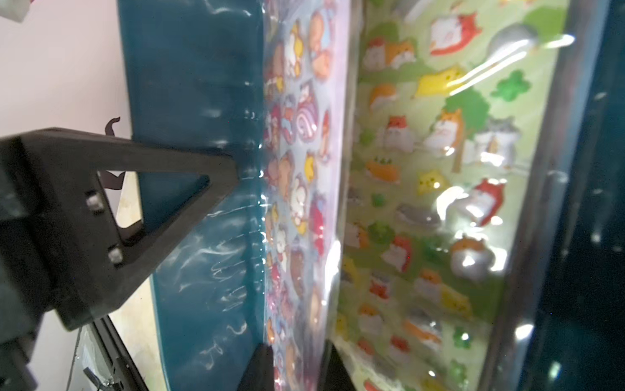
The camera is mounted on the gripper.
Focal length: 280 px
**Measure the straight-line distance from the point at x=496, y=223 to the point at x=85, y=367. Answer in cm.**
The distance is about 73.6 cm.

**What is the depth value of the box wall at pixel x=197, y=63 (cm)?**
The depth is 12.6 cm.

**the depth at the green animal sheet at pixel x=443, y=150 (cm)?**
Depth: 8.7 cm.

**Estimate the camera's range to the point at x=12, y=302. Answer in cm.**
Its depth is about 7.1 cm.

